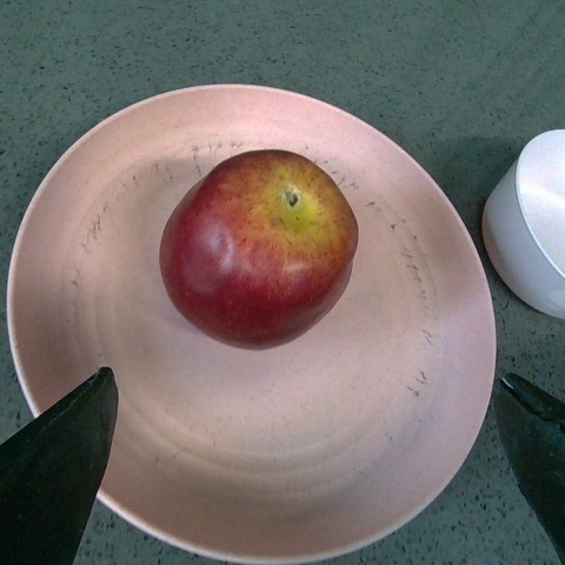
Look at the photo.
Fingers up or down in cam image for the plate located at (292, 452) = down
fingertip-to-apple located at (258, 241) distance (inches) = 3.0
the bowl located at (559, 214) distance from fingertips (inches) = 11.4
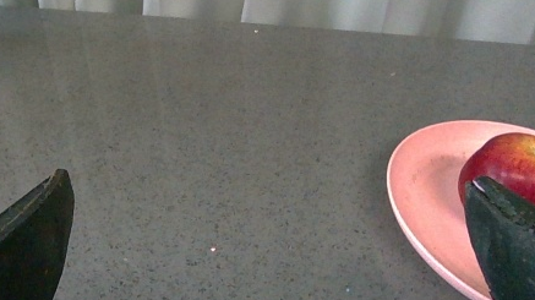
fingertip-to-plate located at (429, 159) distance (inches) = 16.2
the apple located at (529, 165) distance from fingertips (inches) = 13.8
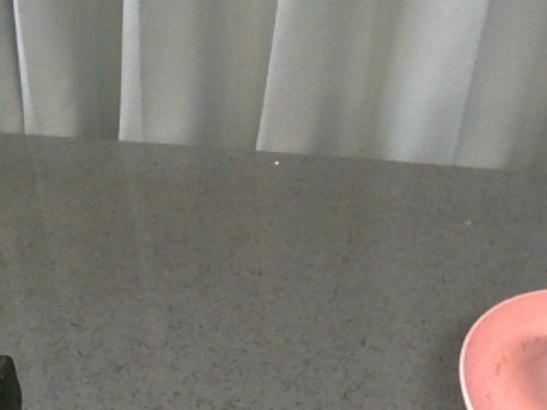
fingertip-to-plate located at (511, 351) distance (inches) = 16.0
